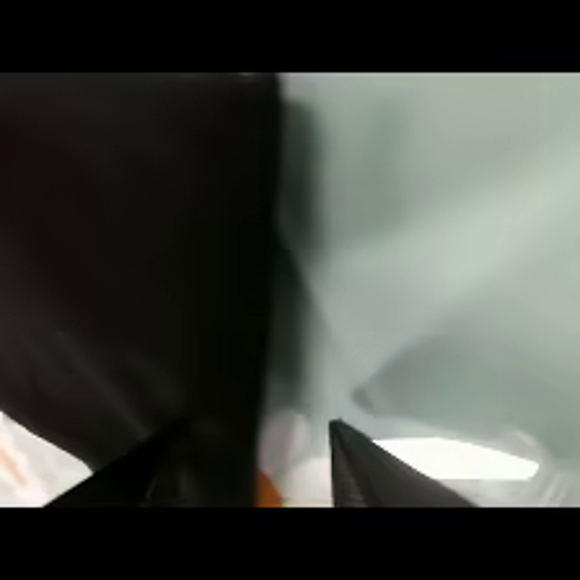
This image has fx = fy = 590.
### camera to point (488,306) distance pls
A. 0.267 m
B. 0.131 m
B.

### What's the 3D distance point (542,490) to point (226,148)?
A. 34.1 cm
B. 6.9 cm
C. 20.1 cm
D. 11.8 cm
D.

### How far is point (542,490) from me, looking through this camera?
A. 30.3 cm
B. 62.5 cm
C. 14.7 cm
C.

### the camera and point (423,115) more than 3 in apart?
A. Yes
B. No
A.

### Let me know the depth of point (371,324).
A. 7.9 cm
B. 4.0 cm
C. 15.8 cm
C.

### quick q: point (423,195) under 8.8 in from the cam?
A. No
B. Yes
B.

